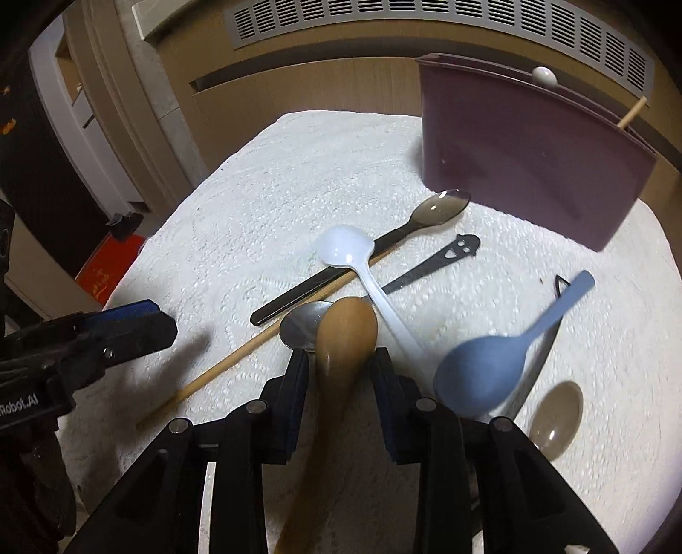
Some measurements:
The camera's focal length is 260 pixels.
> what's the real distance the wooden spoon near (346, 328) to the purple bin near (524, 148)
Approximately 15.8 cm
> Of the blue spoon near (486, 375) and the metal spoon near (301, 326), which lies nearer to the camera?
The blue spoon
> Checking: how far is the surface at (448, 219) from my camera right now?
Approximately 16.1 cm
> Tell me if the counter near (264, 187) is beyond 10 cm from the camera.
Yes
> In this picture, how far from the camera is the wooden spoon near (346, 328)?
Approximately 12.3 cm
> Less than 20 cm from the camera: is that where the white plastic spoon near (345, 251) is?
Yes
